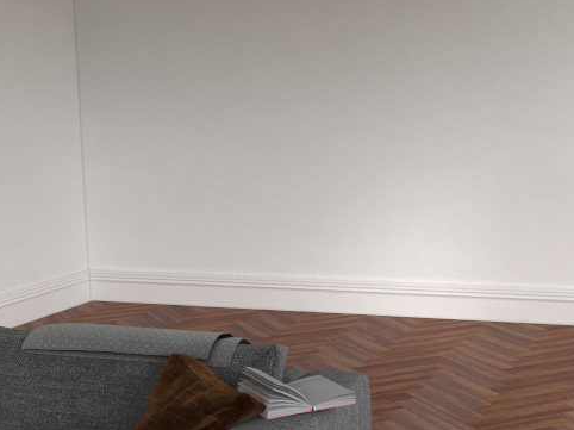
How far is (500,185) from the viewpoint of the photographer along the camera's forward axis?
6.88 m

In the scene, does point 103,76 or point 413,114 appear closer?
point 413,114

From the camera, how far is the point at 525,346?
6.28 m

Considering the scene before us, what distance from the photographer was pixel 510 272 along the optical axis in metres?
6.92

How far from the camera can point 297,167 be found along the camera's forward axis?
24.4 feet

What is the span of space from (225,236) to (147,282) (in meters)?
0.75

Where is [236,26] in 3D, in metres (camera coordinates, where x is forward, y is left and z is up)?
(7.49, 0.35, 1.33)

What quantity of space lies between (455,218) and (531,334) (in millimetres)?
946

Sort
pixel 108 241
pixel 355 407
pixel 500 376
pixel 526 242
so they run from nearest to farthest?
pixel 355 407, pixel 500 376, pixel 526 242, pixel 108 241

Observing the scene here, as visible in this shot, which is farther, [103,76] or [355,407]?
[103,76]

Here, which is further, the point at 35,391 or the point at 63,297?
the point at 63,297

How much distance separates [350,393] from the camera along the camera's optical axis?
3221 mm

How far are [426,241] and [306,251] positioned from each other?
887mm

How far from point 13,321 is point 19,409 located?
13.3ft

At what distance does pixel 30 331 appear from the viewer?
3562 millimetres

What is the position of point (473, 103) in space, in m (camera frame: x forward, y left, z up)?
(6.89, -1.22, 0.74)

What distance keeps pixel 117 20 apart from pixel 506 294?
3464 millimetres

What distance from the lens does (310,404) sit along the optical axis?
2952 mm

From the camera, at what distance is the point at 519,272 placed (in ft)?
22.6

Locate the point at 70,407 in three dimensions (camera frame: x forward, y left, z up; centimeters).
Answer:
(337, 68, -61)

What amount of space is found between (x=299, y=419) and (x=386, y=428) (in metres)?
2.02

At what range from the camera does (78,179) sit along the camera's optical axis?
8062mm

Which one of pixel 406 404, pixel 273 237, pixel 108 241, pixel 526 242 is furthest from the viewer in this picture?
pixel 108 241
